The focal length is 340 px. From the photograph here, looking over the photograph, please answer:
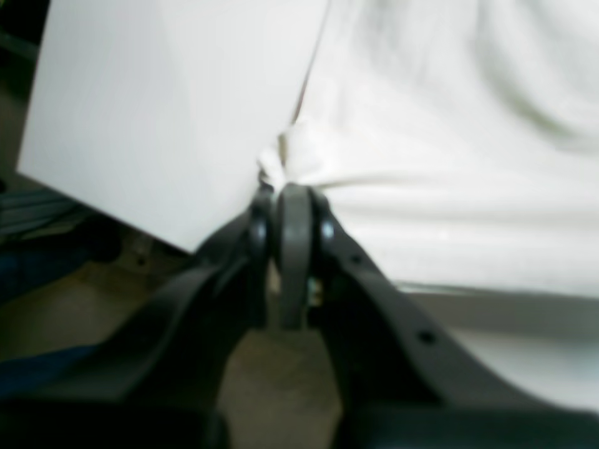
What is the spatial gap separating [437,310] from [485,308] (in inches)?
1.08

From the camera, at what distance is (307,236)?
0.330 feet

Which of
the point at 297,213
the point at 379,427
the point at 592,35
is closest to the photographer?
the point at 379,427

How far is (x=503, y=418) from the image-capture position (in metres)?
0.04

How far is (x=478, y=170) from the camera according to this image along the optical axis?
190 mm

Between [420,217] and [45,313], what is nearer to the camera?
[420,217]

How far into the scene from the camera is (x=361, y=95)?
7.89 inches

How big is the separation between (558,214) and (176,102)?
231 millimetres

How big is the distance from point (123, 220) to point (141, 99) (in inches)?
3.28

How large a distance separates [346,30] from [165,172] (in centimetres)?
14.2

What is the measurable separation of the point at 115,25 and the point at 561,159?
10.93 inches

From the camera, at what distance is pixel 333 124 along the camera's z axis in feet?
0.66

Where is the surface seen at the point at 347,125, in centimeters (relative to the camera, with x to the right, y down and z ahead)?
(2.7, -5.7, 19.8)

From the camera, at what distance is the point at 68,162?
0.23m

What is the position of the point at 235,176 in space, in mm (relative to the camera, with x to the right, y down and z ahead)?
(-41, -31, 217)

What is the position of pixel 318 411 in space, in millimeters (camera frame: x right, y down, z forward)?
(61, 608, 1097)

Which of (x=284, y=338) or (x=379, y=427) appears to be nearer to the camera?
(x=379, y=427)

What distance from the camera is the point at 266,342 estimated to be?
3.535 feet

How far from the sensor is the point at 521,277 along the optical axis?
7.54 inches

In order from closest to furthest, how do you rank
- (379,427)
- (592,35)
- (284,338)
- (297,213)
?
(379,427) → (297,213) → (592,35) → (284,338)

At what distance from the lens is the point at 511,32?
18.2cm

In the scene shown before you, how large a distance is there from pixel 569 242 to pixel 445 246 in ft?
0.21

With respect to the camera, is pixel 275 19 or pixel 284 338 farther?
pixel 284 338
